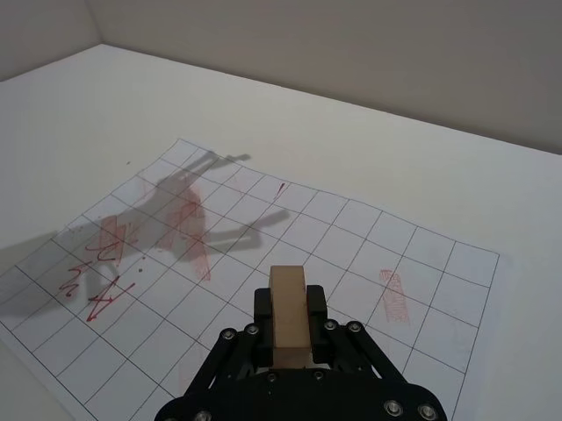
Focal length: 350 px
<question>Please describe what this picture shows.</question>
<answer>A black gripper holds a tan rectangular block above a white sheet with a printed grid and red markings, which lies on a white surface next to a pale wall.</answer>
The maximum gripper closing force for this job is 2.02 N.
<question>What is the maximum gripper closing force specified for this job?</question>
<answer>The maximum gripper closing force is 2.02 N.</answer>
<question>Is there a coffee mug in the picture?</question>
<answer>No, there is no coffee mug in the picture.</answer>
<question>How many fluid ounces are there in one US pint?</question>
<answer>16 US fluid ounces</answer>
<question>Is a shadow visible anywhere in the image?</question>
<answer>Yes, a shadow falls across the left side of the scene.</answer>
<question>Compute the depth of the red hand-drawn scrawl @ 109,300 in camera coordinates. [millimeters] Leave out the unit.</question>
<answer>226</answer>
